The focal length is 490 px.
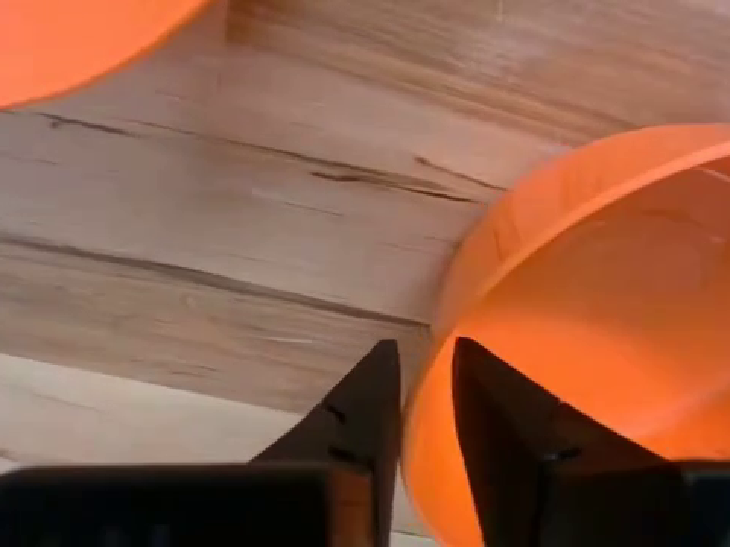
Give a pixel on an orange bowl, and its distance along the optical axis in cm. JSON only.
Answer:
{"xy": [679, 318], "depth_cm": 12.8}

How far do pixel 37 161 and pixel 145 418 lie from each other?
0.090 metres

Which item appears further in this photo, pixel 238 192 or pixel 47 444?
pixel 47 444

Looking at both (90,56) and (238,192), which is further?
(238,192)

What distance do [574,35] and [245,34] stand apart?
0.068m

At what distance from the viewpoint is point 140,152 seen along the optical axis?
119mm

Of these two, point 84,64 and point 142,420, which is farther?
point 142,420

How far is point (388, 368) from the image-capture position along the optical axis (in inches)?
3.50

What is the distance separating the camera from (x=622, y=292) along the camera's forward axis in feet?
0.408

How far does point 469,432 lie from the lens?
8.9cm

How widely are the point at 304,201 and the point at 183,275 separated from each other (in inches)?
1.70

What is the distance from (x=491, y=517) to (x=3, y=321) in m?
0.148

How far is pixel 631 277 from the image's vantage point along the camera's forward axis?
12.2cm

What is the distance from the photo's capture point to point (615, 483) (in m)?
0.044

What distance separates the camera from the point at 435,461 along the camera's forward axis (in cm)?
11.7

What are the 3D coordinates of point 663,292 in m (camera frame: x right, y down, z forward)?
(0.077, 0.005, 0.124)

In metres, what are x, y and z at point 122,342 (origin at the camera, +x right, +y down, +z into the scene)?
(-0.073, 0.021, 0.152)

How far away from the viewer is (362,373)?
8.6cm
